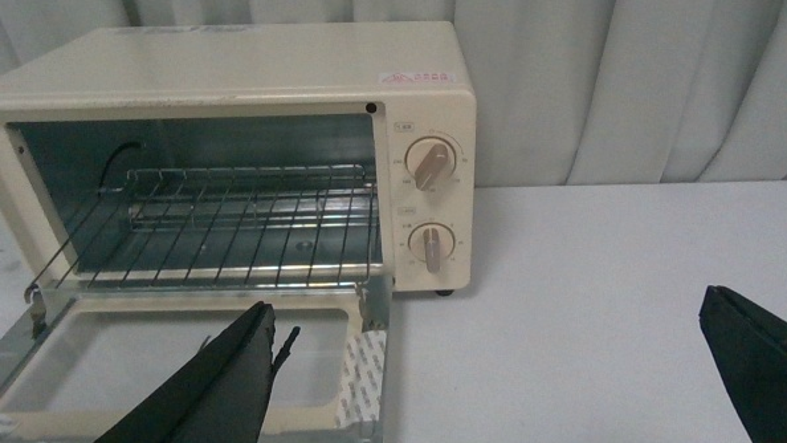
How far to the side of the end effector does the beige knob at pixel <431, 159> lie, in mm? A rough figure will do. Answer in a sentence.
Taken left-right from the claw, the beige knob at pixel <431, 159> is located 4 mm to the left.
How much reach is still needed along the approach axis to get level with the beige knob at pixel <431, 159>, in mm? A rough figure will do. Answer in a sentence.
The beige knob at pixel <431, 159> lies ahead of the gripper tips, along the gripper axis, by 233 mm.
